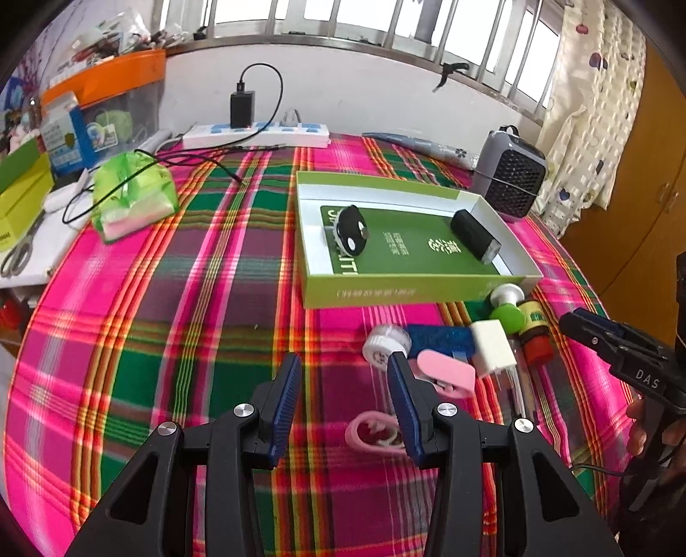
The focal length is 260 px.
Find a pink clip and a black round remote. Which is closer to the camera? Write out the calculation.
Pink clip: pixel (446, 373), depth ≈ 14.5 cm
Black round remote: pixel (352, 232), depth ≈ 21.5 cm
Depths: 14.5 < 21.5
Closer: pink clip
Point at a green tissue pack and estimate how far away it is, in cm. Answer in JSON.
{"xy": [133, 197], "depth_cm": 18.1}
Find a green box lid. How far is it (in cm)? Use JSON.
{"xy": [412, 292], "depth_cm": 19.0}
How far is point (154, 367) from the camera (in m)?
0.134
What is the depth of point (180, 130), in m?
0.475
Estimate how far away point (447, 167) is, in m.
0.459
